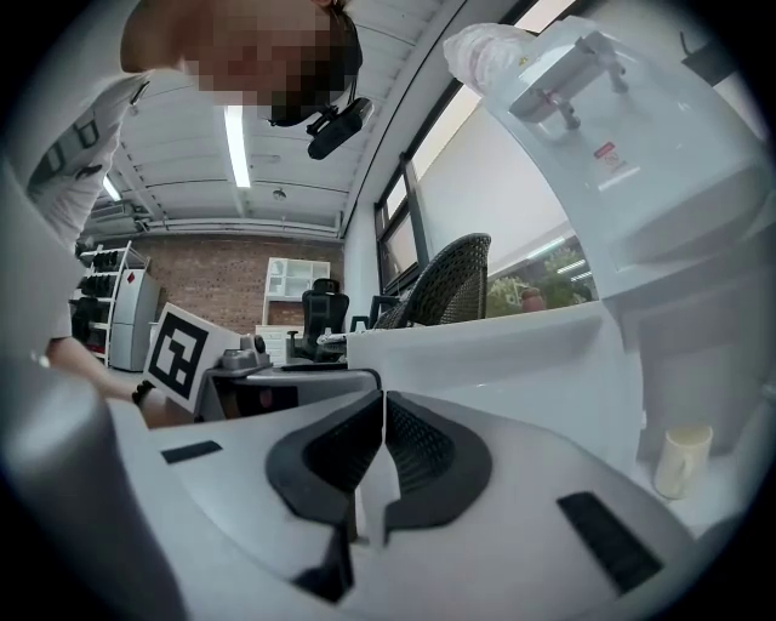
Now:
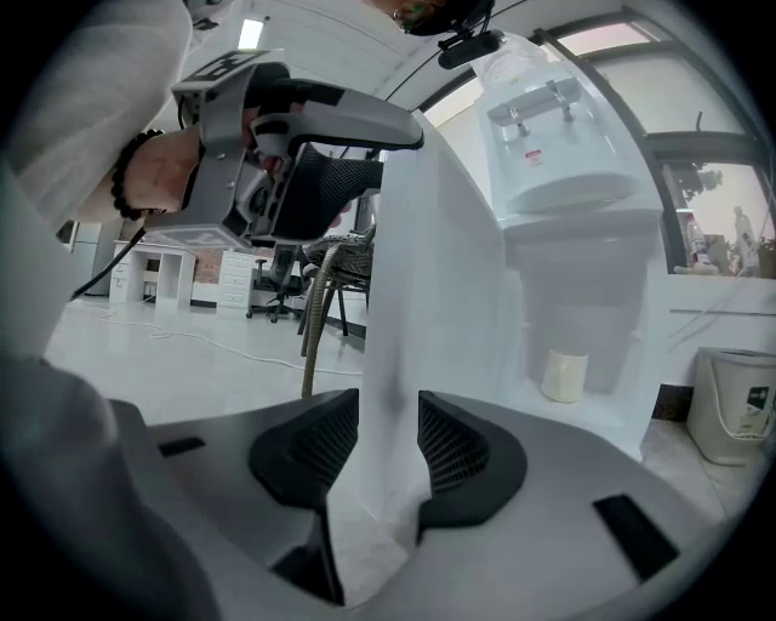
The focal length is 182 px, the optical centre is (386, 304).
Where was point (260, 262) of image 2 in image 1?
[291, 333]
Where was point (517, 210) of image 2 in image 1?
[632, 259]
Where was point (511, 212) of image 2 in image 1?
[621, 263]
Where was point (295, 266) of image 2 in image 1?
[327, 332]
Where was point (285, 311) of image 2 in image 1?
hidden
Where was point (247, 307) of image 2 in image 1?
hidden
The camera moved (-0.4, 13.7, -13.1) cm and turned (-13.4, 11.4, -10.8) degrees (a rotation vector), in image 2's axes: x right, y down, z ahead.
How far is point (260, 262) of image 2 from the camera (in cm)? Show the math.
In image 1: (291, 333)
Lens distortion: too large to triangulate
Depth ≈ 171.0 cm
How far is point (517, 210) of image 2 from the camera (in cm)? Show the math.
In image 1: (632, 259)
Lens distortion: too large to triangulate
Depth ≈ 25.9 cm
